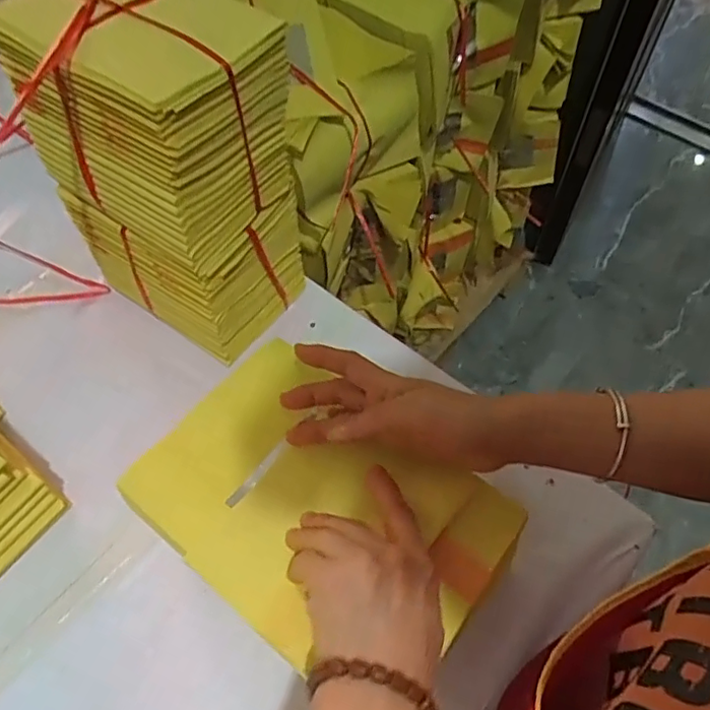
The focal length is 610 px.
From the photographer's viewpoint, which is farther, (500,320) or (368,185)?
(500,320)

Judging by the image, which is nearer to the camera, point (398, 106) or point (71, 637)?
point (71, 637)

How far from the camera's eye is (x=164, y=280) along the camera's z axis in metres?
0.51

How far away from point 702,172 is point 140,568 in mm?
2257

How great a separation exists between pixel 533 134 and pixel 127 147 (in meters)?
1.03

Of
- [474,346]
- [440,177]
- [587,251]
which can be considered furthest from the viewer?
[587,251]

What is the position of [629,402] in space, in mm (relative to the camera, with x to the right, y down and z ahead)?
(162, 28, 360)

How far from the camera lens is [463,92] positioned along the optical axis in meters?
0.95

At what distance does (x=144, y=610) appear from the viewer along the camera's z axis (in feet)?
1.49

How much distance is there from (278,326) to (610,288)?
1.45 metres

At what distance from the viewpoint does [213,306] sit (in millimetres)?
505

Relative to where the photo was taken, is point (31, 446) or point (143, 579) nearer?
point (143, 579)

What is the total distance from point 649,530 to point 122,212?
0.48m

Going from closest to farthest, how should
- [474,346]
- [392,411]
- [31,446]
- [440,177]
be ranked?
1. [392,411]
2. [31,446]
3. [440,177]
4. [474,346]

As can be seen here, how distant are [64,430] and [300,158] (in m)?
0.39

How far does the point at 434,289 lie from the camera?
1.23 meters

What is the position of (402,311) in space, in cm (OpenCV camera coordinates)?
(9.8, -9.0, 124.0)

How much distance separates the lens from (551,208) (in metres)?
1.53

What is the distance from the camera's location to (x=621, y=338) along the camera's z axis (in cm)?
168.0

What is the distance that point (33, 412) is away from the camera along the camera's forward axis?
0.54 metres

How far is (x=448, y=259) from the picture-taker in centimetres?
130.1

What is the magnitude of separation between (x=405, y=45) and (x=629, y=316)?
120.5 centimetres

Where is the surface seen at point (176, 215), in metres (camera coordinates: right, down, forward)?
(-0.122, -0.095, 0.413)
